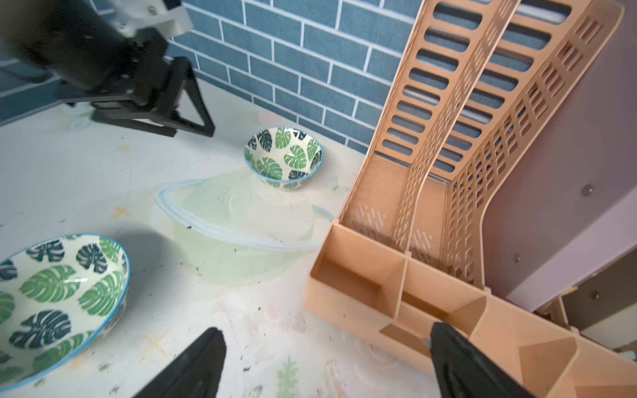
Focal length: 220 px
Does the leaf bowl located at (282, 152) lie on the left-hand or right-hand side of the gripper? left
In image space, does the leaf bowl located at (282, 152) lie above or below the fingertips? above
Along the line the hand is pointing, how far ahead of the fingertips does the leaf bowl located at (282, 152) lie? approx. 34.4 centimeters
